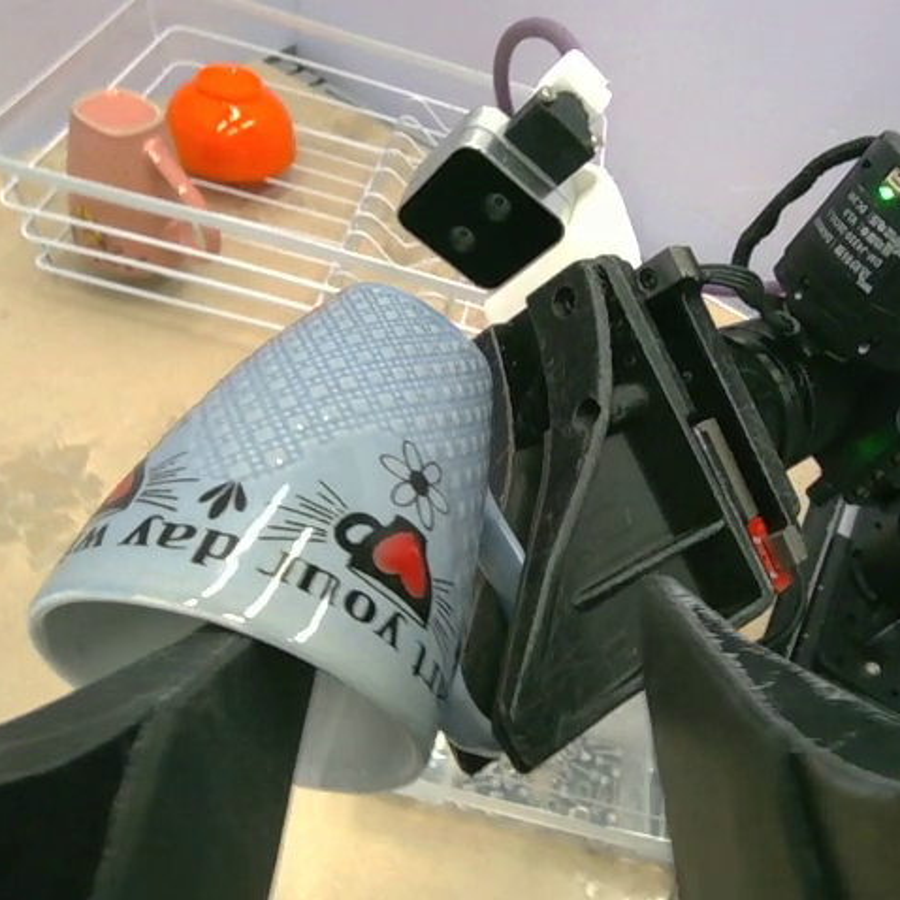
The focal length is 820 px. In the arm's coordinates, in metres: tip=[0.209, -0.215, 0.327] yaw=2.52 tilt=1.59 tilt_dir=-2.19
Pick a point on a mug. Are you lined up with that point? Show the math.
Mug: at (283, 531)
Going straight down, the gripper lands at: (478, 589)
Error right in the image ≈ -0.034 m
Error up in the image ≈ -0.009 m (measured parallel to the ground, though from here the point appears above the landing spot)
Image right, in the arm's axes = (cos(yaw), sin(yaw)) = (cos(2.52), sin(2.52)) = (-0.813, 0.582)
Image up, in the arm's axes = (-sin(yaw), cos(yaw)) = (-0.582, -0.813)
Move = error right × image right + error up × image up = -0.034 × (-0.813, 0.582) + (-0.009) × (-0.582, -0.813) = (0.033, -0.012) m
Target = tip + move = (0.209, -0.215) + (0.033, -0.012) = (0.242, -0.227) m
Distance to move = √(0.033² + (-0.012)²) = 0.035 m
Lined up (within 0.02 m)? 0.035 ≥ 0.02, so no
